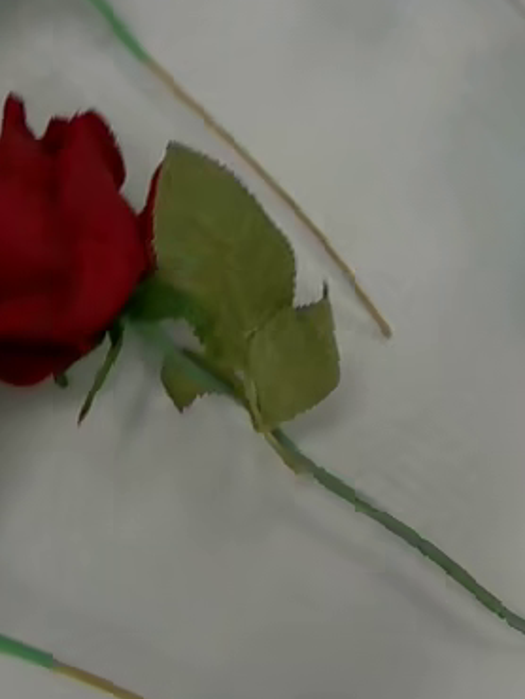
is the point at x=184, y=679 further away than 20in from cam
No.

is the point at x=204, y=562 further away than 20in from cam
No.

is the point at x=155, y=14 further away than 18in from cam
No.

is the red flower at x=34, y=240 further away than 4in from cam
Yes.

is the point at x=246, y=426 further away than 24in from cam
No.

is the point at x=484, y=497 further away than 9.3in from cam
Yes.

